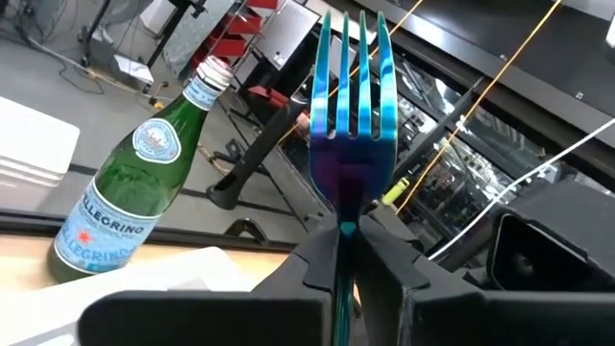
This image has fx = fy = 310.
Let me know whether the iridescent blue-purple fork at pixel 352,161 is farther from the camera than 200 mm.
No.
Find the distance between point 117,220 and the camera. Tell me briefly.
Depth: 312 mm.
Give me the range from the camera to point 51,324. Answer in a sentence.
I'd estimate 291 mm.
